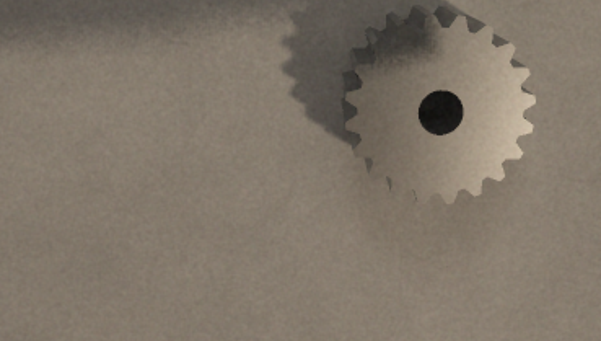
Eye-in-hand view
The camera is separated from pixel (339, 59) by 17.0 centimetres.
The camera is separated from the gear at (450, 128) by 15.3 centimetres.
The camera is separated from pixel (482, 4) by 16.6 centimetres.
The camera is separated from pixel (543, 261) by 18.1 centimetres.
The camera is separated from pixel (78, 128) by 17.4 centimetres.
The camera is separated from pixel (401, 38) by 14.6 centimetres.
